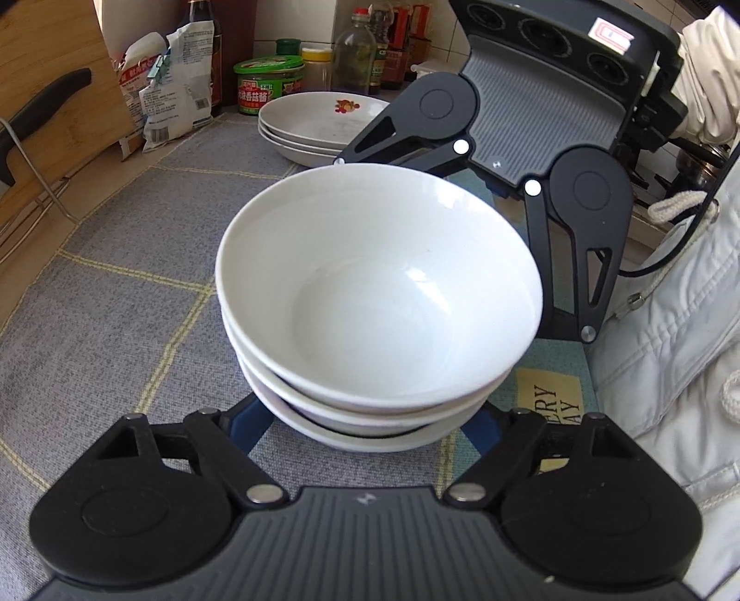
Between the spot at pixel (170,229) and the spot at pixel (427,318), what's the distance, in meters? Round it. Use a full sentence. The estimated distance from the spot at pixel (427,318) to the spot at pixel (170,229) is 0.22m.
Find the real distance, not the image one, between the grey checked mat at (116,301) and the spot at pixel (507,335). (Unit: meters) Round it. Use a full sentence. The straight-line distance between the grey checked mat at (116,301) and the spot at pixel (507,335) is 0.23m.
Say which is nearer to the lens: the spot at pixel (170,229) or the grey checked mat at (116,301). Use a full sentence. Of the spot at pixel (170,229) and the grey checked mat at (116,301), the lower depth value goes to the grey checked mat at (116,301).
The spot at pixel (427,318) — depth, in meters? Round it. Use a full sentence. The distance between the lens and the spot at pixel (427,318) is 0.14m.
Which is further into the scene, the spot at pixel (501,350) or the spot at pixel (366,231)? Use a full sentence. Of the spot at pixel (501,350) and the spot at pixel (366,231), the camera is farther from the spot at pixel (366,231).
The spot at pixel (507,335) — depth, in meters? Round it. Tell me briefly. The depth of the spot at pixel (507,335) is 0.11m.
Length of the straight line joining the spot at pixel (366,231) and the spot at pixel (610,243), in meters? Round it. Use a full sentence. The vector from the spot at pixel (366,231) to the spot at pixel (610,243) has a length of 0.11m.
I want to know how far the spot at pixel (465,393) is from the spot at pixel (501,350). (Unit: meters) Round it. Use a full sentence. The spot at pixel (465,393) and the spot at pixel (501,350) sit about 0.03m from each other.
